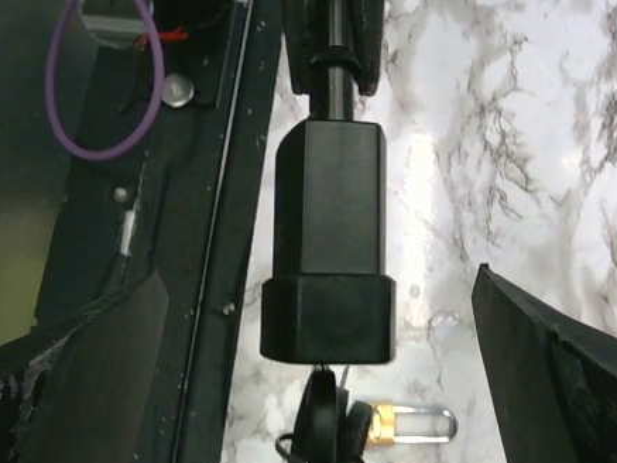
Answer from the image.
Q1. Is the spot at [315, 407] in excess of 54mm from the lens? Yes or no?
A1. Yes.

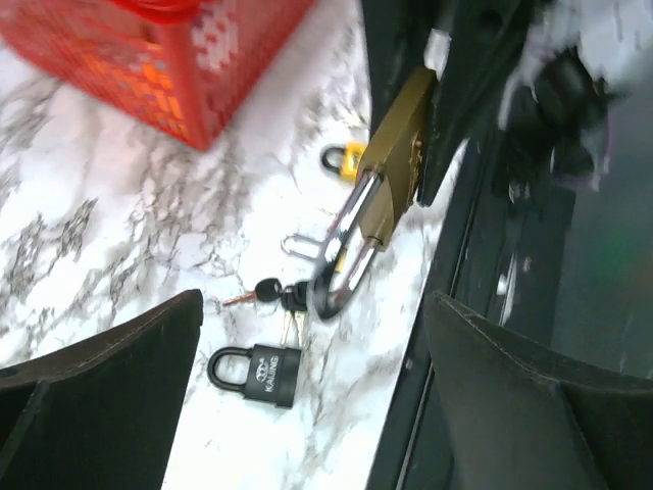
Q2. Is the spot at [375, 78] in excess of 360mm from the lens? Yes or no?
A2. No.

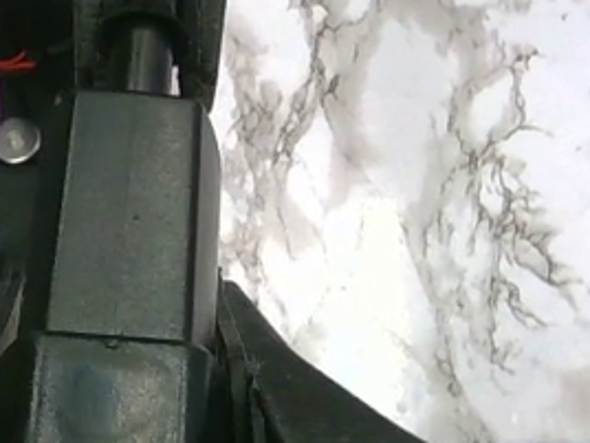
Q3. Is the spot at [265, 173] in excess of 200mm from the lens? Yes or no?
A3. Yes.

